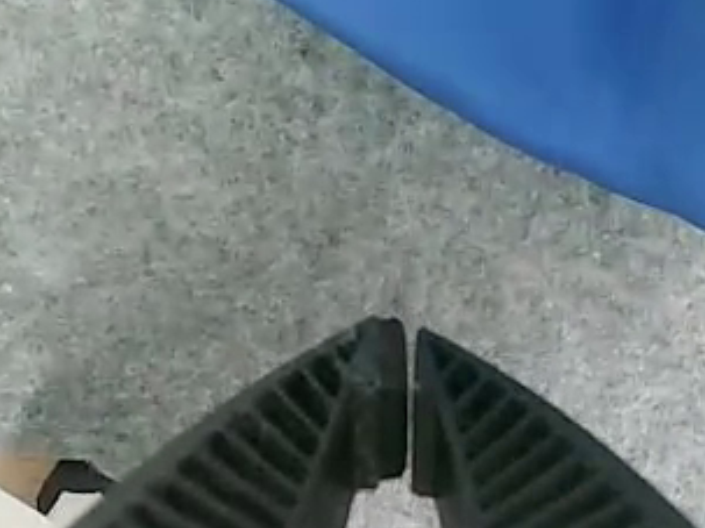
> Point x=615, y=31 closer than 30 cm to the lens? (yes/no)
Yes.
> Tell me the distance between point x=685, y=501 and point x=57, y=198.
17.6 cm.
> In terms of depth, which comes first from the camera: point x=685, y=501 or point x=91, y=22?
Point x=91, y=22.
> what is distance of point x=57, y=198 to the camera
24.5 cm.
